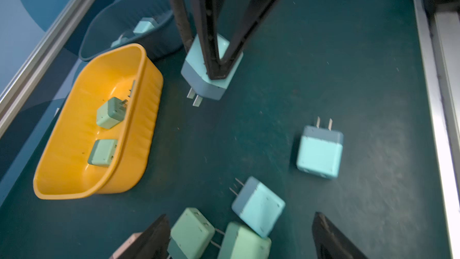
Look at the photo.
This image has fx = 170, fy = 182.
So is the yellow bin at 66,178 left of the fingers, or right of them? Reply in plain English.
The lateral correction needed for the yellow bin at 66,178 is to the left.
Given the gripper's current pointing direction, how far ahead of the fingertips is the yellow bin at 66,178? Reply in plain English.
The forward offset of the yellow bin at 66,178 from the gripper's fingertips along the tool axis is 13.3 cm.
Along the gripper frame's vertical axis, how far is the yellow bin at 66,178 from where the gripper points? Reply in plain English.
The up/down offset of the yellow bin at 66,178 from the tool axis, in the gripper's frame, is 11.4 cm down.
